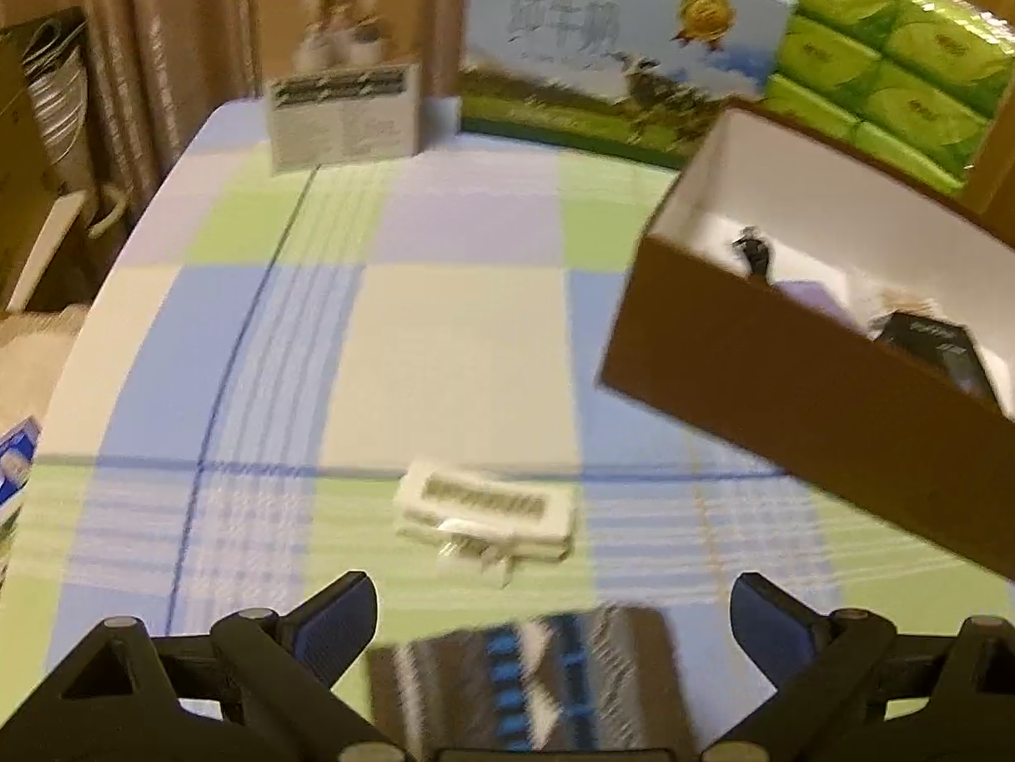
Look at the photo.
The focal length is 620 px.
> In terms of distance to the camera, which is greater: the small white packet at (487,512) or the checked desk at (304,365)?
the checked desk
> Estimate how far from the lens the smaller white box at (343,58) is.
40.7 centimetres
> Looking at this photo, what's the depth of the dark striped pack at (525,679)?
25.7 centimetres
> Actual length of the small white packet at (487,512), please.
8.9 centimetres
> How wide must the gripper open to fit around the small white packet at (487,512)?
4.2 centimetres
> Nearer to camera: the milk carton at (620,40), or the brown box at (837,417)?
the brown box
